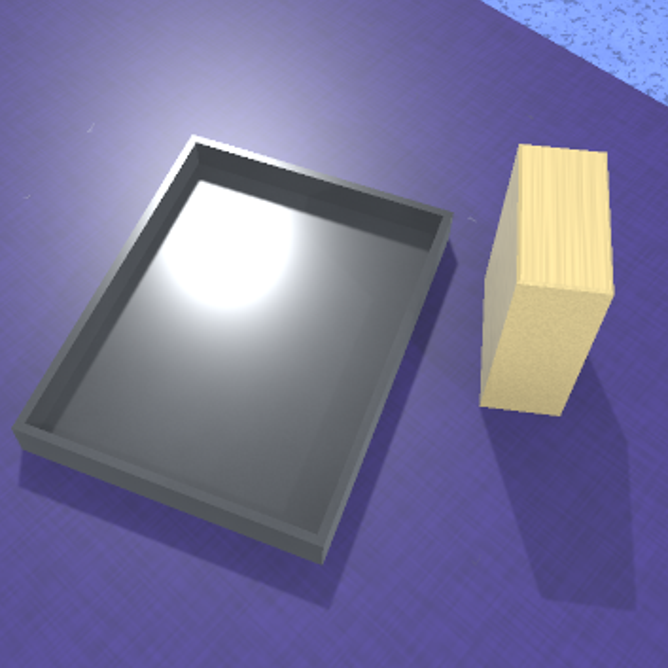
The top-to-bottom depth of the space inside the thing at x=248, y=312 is 1.0 cm.
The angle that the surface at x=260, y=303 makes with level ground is 0 deg.
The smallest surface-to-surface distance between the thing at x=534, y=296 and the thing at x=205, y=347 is 1.4 cm.
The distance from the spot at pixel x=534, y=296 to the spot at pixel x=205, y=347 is 9.8 cm.
